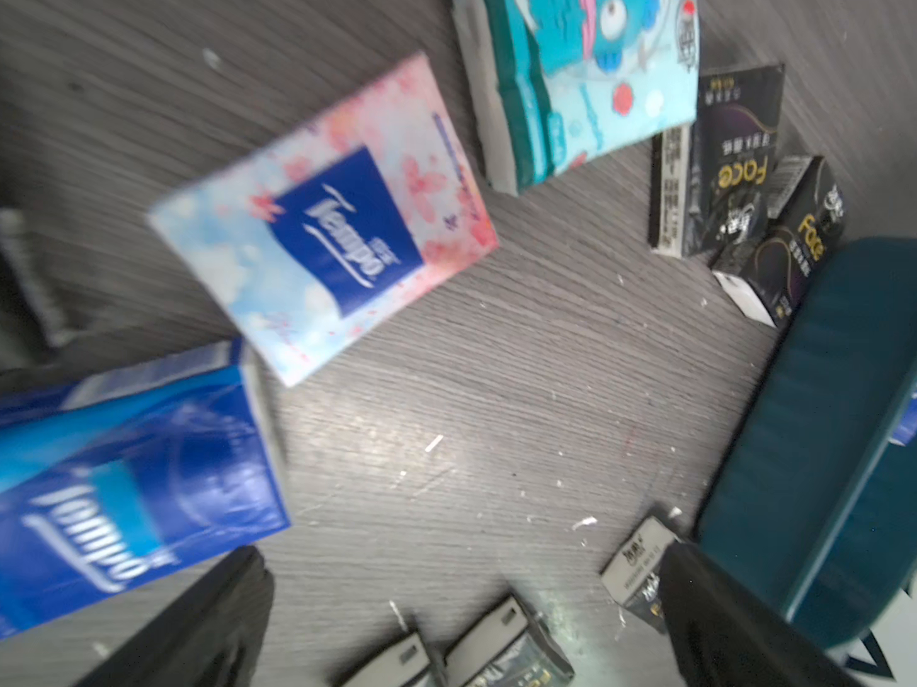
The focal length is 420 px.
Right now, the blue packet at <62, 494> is 9.3 cm from the gripper tips.
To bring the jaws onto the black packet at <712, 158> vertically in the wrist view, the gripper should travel 7.1 cm up.
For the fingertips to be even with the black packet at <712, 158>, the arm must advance 10.8 cm.
